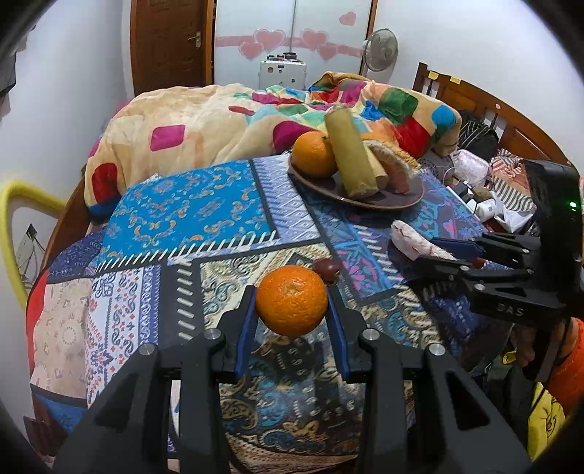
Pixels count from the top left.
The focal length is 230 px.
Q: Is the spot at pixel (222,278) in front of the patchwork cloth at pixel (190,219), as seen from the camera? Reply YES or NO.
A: YES
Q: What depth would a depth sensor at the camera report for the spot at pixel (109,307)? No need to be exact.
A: ~6 inches
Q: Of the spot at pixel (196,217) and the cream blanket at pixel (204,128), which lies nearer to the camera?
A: the spot at pixel (196,217)
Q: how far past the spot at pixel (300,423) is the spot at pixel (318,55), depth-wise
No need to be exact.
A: ~59 inches
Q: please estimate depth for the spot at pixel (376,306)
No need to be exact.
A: ~7 inches
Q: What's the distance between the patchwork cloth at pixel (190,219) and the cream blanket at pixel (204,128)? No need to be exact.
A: ~14 inches
